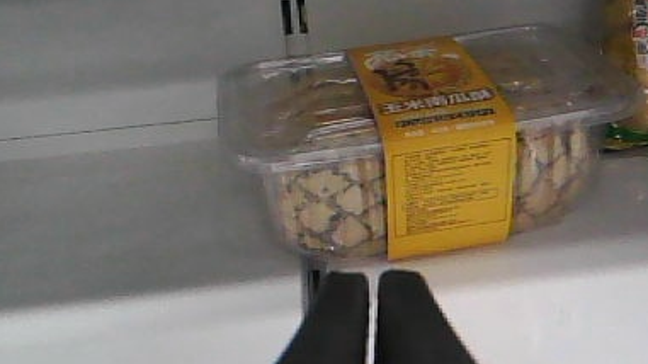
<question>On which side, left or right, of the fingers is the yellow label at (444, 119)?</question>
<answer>right</answer>
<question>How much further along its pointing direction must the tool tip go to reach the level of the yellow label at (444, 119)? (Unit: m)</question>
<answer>0.33</answer>
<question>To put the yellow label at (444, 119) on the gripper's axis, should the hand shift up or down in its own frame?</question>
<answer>down</answer>
